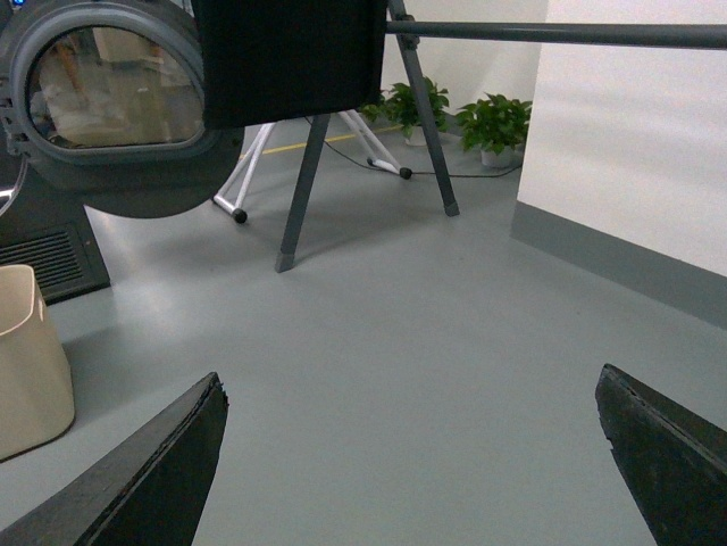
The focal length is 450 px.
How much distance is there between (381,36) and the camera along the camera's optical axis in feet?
3.456

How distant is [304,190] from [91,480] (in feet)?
3.818

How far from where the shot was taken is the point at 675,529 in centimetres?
7.8

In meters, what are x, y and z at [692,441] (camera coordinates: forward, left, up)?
(0.073, -0.054, -0.027)

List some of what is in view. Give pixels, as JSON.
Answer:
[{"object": "hanger legs", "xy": [301, 188]}]

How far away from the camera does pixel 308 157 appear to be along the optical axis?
3.814 ft

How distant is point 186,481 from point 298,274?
1.161 metres

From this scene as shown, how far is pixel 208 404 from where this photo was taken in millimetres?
90

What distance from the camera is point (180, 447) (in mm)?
78

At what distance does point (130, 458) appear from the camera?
73 mm

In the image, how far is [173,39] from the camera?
888mm

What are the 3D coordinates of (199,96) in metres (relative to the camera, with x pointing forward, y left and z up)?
(0.950, 0.348, 0.386)

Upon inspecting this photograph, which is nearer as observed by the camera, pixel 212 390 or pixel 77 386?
pixel 212 390

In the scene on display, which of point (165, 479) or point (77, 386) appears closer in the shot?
point (165, 479)

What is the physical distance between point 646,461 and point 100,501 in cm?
9.2

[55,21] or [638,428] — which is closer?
[638,428]

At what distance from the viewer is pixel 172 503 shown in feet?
0.253

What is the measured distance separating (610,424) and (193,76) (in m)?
1.019
